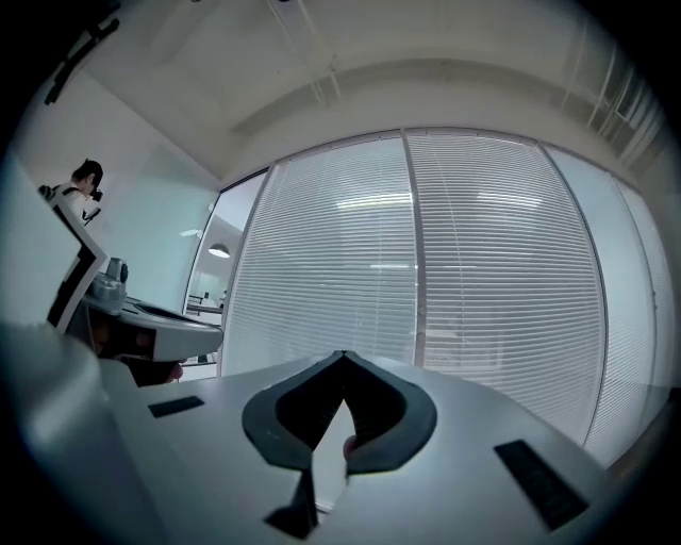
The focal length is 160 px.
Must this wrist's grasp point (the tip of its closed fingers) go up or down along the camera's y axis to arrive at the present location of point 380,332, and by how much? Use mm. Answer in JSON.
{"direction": "down", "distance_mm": 182}

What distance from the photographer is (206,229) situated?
5.094ft

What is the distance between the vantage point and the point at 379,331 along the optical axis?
0.584 meters

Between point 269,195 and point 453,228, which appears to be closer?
point 453,228

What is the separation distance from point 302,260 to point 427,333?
2.121 ft

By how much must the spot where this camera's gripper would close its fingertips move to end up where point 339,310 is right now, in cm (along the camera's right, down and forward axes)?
(-0.1, 11.2, 55.6)

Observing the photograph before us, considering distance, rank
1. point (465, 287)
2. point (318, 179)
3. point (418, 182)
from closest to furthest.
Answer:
point (465, 287), point (418, 182), point (318, 179)

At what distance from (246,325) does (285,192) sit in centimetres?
92.0

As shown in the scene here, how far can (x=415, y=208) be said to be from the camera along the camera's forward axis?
2.225ft

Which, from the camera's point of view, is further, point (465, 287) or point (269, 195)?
point (269, 195)

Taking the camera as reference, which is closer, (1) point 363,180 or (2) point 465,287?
(2) point 465,287

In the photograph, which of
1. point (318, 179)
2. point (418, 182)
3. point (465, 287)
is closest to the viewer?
point (465, 287)

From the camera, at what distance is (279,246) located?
899 mm

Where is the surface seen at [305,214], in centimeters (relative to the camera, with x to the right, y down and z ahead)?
(-21.1, -33.3, 90.6)

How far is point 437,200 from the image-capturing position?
25.57 inches

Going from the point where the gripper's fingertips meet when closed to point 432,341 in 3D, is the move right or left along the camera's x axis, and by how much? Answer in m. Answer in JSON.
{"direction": "right", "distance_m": 0.325}

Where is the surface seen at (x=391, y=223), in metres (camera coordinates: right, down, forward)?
(0.226, -0.220, 0.705)

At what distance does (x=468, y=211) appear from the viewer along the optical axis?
58.3cm

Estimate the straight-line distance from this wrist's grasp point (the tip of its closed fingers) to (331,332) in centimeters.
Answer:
57.3

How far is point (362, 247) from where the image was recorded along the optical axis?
0.718 metres

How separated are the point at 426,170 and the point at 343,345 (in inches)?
37.47

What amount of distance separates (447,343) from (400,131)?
4.327 feet

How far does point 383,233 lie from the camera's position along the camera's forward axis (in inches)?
27.64

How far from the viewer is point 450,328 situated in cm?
48.7

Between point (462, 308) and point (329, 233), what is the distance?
0.670 m

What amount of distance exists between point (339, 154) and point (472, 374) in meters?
1.411

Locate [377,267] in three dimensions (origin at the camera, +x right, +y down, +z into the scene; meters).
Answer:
(0.149, -0.014, 0.666)
